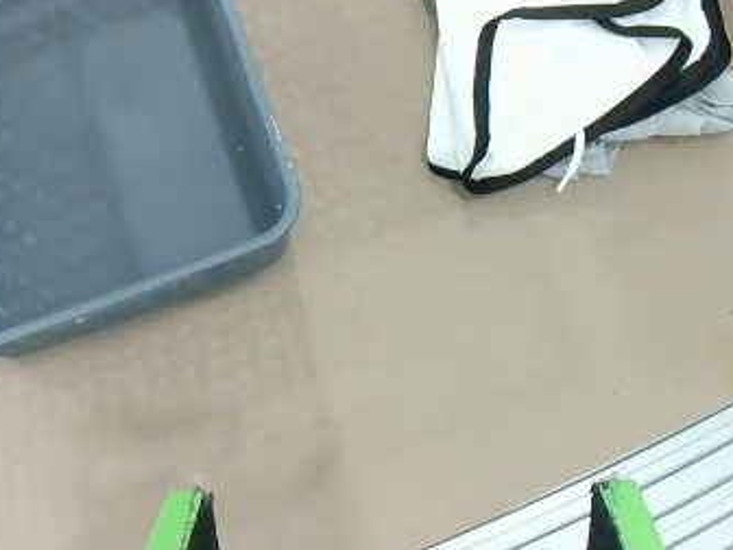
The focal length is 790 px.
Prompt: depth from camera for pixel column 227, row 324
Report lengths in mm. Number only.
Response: 470

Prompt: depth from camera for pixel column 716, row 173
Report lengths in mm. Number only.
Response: 496

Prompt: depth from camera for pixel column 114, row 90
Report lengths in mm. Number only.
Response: 477

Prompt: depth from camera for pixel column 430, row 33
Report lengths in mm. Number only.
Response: 498

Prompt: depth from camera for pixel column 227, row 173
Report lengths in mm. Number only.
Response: 474

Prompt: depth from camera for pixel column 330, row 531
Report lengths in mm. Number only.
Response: 458

